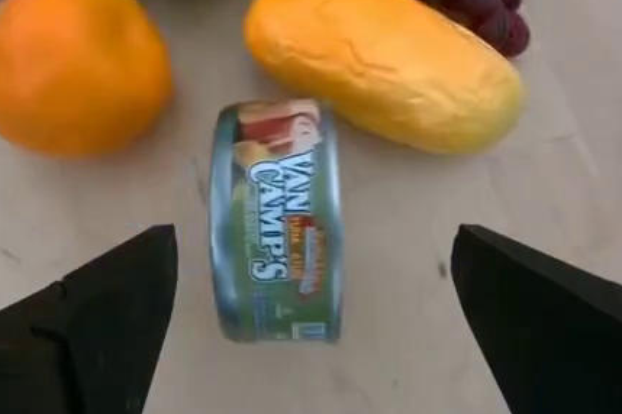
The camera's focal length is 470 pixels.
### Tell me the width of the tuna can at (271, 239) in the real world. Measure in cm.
Around 3.7 centimetres.

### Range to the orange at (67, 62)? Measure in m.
Around 0.161 metres.

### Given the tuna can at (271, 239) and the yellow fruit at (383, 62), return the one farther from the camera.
The yellow fruit.

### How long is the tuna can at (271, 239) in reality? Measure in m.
Around 0.072 metres.

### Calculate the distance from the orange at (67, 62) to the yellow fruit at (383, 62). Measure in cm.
Around 11.3 centimetres.

